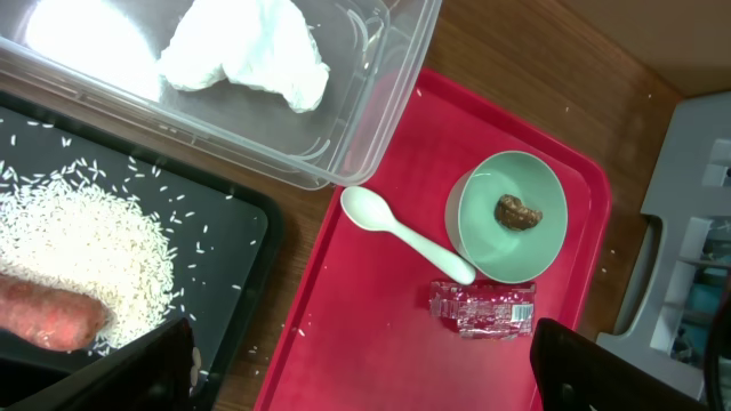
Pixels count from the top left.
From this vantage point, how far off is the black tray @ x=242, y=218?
30.8 cm
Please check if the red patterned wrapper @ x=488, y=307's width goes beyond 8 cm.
no
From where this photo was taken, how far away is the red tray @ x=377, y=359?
34.3 cm
